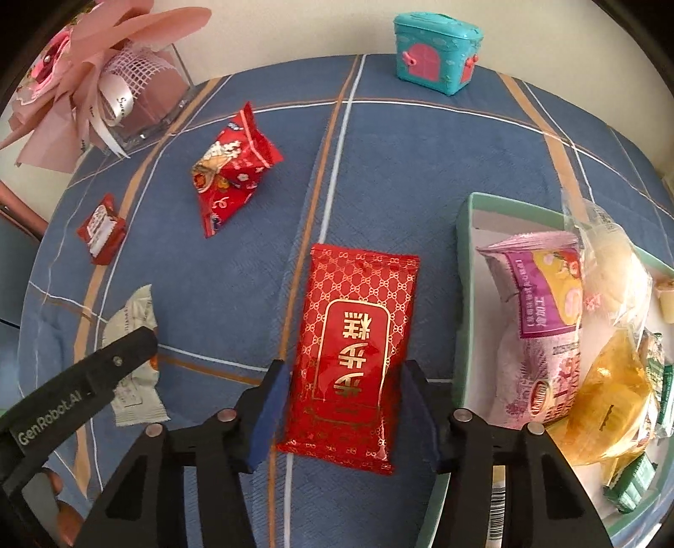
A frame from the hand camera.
(1) What is the distance between the camera and point (535, 417)? No need to be exact. Tell me briefly.
Solution: Estimated at 0.08 meters.
(2) What is the distance between the camera and point (392, 224)? No need to be exact. Tell me briefly.
Solution: Estimated at 0.15 meters.
(3) What is the distance between the camera and point (433, 360)? No need to be exact. Tell me briefly.
Solution: Estimated at 0.12 meters.
